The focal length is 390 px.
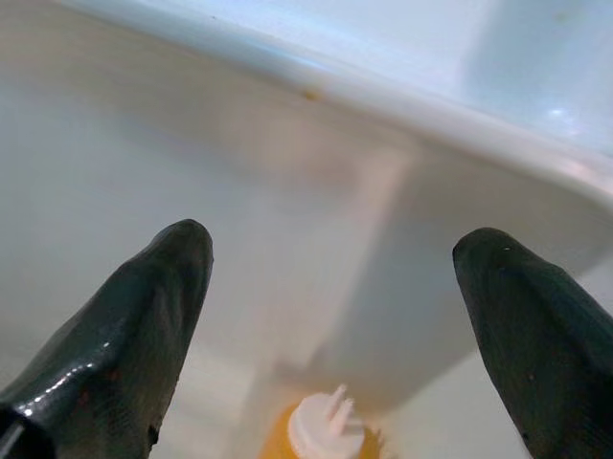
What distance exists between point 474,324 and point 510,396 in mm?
18

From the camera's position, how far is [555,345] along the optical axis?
63 mm

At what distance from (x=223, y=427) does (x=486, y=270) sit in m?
0.19

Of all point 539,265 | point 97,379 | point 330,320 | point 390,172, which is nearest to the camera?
point 97,379

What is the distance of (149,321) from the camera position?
64 millimetres

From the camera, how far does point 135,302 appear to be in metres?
0.06

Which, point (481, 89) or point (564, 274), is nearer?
point (564, 274)

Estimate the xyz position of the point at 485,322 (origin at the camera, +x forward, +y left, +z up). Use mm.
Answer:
(85, -39, -22)

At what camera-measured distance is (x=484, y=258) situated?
88 mm

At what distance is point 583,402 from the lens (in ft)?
0.19

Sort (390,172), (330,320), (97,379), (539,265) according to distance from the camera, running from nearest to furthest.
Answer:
(97,379), (539,265), (390,172), (330,320)

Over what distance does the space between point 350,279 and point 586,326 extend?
0.331 ft

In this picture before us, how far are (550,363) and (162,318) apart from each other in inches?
2.62

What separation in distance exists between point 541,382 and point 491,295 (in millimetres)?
20

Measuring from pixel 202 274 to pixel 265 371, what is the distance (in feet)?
0.40

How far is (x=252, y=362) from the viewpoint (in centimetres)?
19.8

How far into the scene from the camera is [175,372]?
0.08m

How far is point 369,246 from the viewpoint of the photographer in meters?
0.15

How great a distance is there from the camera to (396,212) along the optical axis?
13.3 centimetres

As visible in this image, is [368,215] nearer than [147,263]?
No

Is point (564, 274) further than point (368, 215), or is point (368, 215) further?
point (368, 215)

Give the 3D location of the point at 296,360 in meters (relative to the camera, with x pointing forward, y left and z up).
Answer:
(0.190, 0.005, -0.067)

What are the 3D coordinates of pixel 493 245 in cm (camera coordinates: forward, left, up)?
(8.7, -4.2, -0.5)
